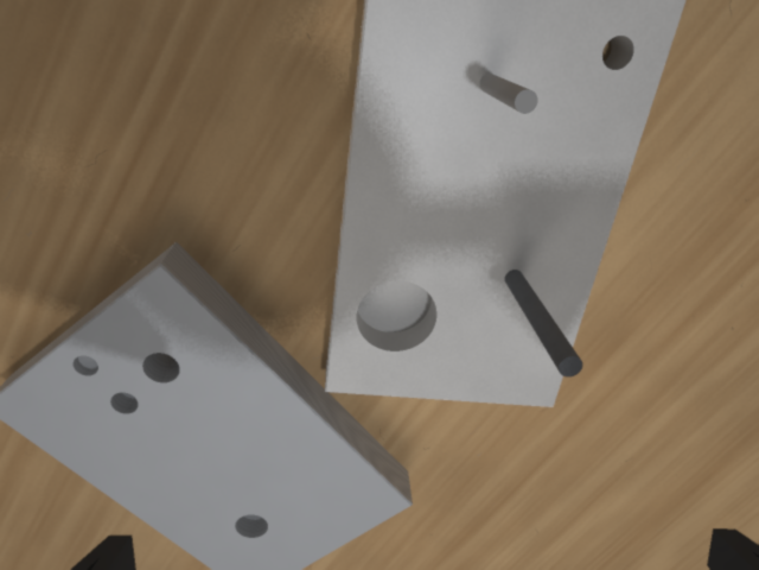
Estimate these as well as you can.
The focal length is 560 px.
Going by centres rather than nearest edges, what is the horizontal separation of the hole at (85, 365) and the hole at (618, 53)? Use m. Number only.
0.165
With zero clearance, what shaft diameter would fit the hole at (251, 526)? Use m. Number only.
0.011
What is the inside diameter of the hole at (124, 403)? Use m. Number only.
0.008
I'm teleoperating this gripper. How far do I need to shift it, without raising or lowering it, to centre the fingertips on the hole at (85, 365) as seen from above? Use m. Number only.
0.089
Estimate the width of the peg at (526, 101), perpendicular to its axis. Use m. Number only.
0.005
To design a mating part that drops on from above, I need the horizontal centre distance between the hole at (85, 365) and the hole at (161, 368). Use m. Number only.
0.021
